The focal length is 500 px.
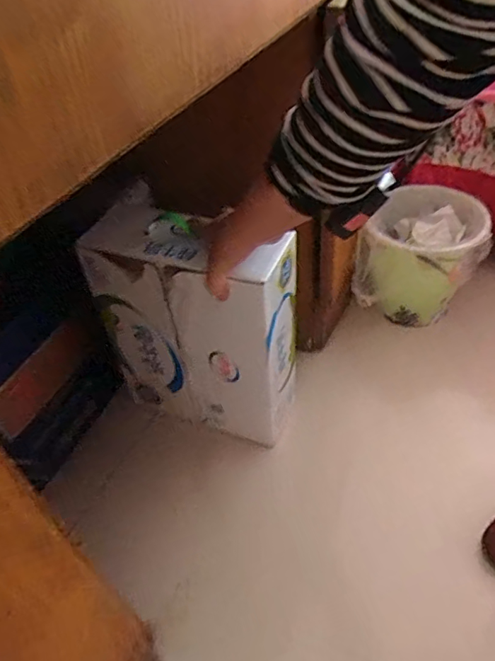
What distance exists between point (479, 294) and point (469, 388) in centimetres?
19.1

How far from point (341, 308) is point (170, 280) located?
42.3 cm

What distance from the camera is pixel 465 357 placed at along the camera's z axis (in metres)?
0.995

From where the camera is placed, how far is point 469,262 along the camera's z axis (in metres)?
0.845

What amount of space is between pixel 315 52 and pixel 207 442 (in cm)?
60.5

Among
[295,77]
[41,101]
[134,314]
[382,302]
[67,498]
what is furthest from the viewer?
[382,302]

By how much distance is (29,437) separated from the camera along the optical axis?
31.04 inches

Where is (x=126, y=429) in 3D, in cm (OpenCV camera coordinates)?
(-20.8, 16.9, 85.3)

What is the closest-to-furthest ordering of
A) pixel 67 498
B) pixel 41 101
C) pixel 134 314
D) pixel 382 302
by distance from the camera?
1. pixel 41 101
2. pixel 134 314
3. pixel 67 498
4. pixel 382 302

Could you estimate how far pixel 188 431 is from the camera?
0.853m

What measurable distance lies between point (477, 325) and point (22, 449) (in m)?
0.869

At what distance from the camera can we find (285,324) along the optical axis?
0.696 metres

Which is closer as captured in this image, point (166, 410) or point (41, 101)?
point (41, 101)

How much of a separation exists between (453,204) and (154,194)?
23.12 inches

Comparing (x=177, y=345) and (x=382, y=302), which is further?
(x=382, y=302)

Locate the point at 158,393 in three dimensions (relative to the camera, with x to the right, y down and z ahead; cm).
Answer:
(-15.0, 10.7, 83.9)

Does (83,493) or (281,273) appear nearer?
(281,273)

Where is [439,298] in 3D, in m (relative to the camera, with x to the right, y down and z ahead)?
(0.359, -0.060, 0.928)

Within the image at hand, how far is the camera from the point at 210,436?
85.6 centimetres

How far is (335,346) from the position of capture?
977 mm

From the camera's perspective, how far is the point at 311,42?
56.4 centimetres

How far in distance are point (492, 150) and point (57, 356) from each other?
815mm

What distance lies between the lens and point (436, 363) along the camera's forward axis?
997 millimetres
